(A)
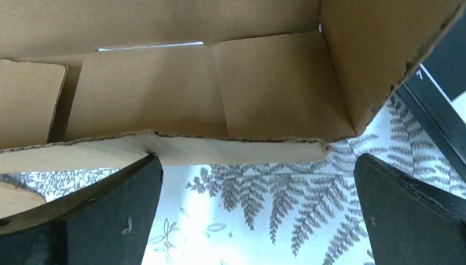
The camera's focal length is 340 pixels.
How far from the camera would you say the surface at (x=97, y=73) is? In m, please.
0.187
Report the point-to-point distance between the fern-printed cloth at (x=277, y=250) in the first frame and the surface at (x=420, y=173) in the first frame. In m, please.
0.082
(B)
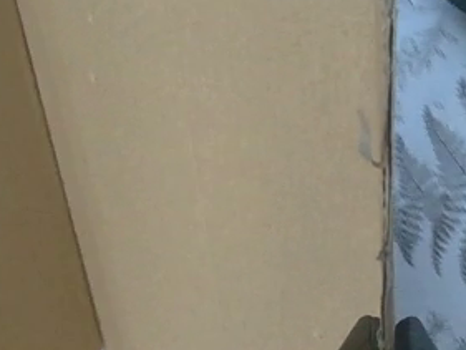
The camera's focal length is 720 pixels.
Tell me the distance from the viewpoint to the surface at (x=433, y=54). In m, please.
0.323
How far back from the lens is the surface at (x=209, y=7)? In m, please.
0.204
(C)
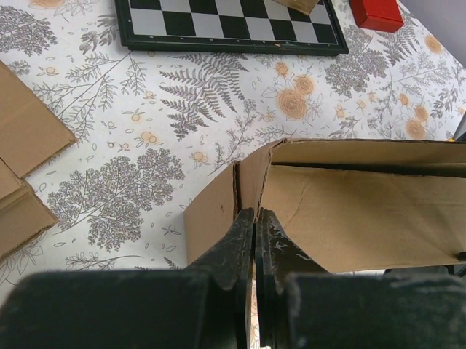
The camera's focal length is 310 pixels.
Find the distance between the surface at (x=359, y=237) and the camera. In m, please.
0.176
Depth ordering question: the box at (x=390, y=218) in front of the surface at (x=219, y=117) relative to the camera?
yes
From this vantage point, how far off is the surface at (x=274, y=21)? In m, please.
0.432
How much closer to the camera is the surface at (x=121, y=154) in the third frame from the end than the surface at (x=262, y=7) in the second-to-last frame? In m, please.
0.041
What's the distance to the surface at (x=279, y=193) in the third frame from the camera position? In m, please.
0.170
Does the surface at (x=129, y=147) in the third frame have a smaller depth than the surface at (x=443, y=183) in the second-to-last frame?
no
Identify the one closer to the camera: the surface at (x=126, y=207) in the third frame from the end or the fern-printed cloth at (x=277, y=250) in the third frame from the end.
surface at (x=126, y=207) in the third frame from the end
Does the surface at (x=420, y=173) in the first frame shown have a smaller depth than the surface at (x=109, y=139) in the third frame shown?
yes
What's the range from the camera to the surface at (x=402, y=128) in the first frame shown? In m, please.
0.164
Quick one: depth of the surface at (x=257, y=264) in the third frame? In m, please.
0.084
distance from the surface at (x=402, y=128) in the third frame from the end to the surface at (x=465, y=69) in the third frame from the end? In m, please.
0.039
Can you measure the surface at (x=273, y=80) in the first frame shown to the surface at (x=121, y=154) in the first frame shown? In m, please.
0.079
